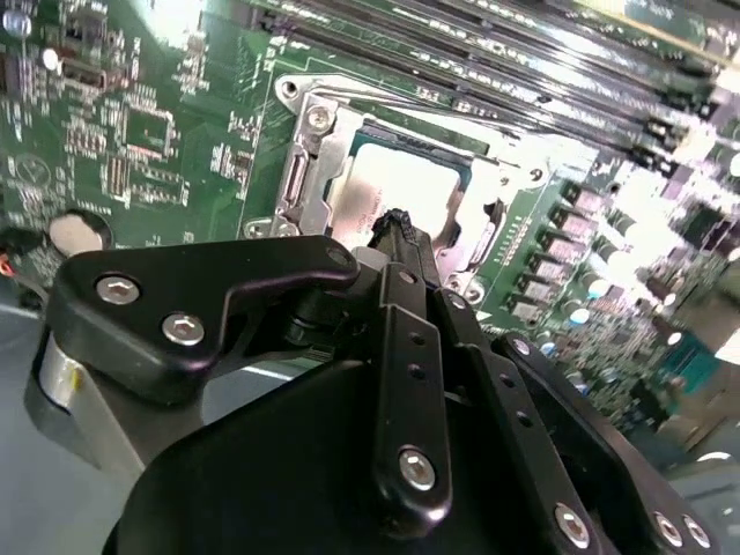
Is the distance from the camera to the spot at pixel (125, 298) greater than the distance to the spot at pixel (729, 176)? no
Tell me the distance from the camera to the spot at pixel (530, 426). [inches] 3.4
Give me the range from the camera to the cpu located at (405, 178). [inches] 6.5
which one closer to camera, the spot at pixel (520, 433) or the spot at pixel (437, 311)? spot at pixel (520, 433)
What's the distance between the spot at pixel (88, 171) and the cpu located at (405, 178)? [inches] 4.7
